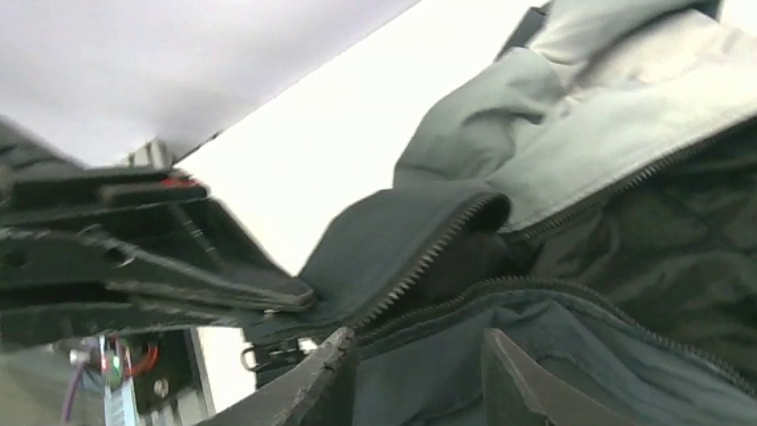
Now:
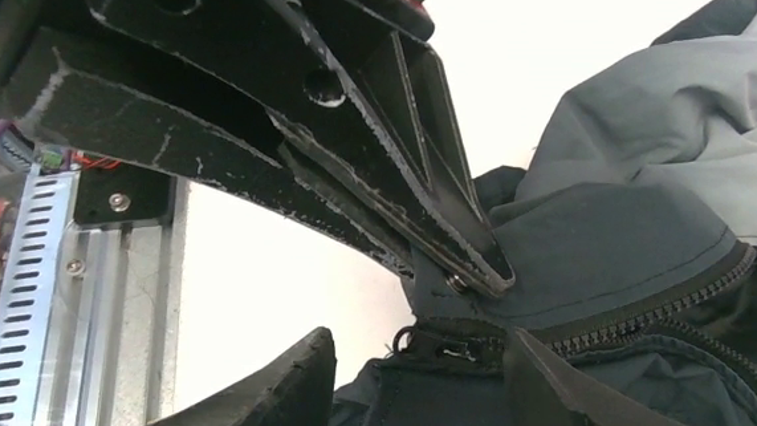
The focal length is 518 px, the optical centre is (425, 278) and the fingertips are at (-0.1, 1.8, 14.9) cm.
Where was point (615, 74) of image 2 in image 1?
[419, 136]
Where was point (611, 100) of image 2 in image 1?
[427, 152]
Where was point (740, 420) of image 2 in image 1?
[592, 329]
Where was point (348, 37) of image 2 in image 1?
[143, 224]
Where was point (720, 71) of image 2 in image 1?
[487, 94]
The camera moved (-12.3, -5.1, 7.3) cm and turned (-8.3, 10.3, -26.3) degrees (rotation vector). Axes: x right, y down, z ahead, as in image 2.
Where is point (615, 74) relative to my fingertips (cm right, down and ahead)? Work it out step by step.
Same point in image 1: (419, 136)
Lens distortion: small
Corrected for the turn = (419, 136) rotated by (8.3, -10.3, 26.3) degrees = (411, 44)
Parallax in x = 411 − 615 = -204 px
Pixels from centre = 411 − 425 = -14 px
Depth = (focal length × move right − pixels from centre × move ahead) / parallax = (518 × (-12.3) − (-14) × 7.3) / (-204) = (-6371.4 − (-102.2)) / (-204) = -6269.2 / (-204) = 30.7 cm
Right of the camera ≈ 11.4 cm
Down from the camera ≈ -12.2 cm
From the fingertips = (right, down, depth) − fingertips = (11.4, -12.2, 30.7) − (-0.1, 1.8, 14.9) = (11.5, -14.0, 15.8) cm
Would the fingertips close on that exact spot? no
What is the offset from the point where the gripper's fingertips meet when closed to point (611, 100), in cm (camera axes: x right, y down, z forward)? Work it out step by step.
Same point in image 1: (427, 152)
Lens distortion: small
Corrected for the turn = (427, 152) rotated by (8.3, -10.3, 26.3) degrees = (411, 64)
Parallax in x = 411 − 611 = -200 px
Pixels from centre = 411 − 425 = -14 px
Depth = (focal length × move right − pixels from centre × move ahead) / parallax = (518 × (-12.3) − (-14) × 7.3) / (-200) = (-6371.4 − (-102.2)) / (-200) = -6269.2 / (-200) = 31.3 cm
Right of the camera ≈ 11.4 cm
Down from the camera ≈ -10.9 cm
From the fingertips = (right, down, depth) − fingertips = (11.4, -10.9, 31.3) − (-0.1, 1.8, 14.9) = (11.5, -12.7, 16.4) cm
Would the fingertips close on that exact spot? no
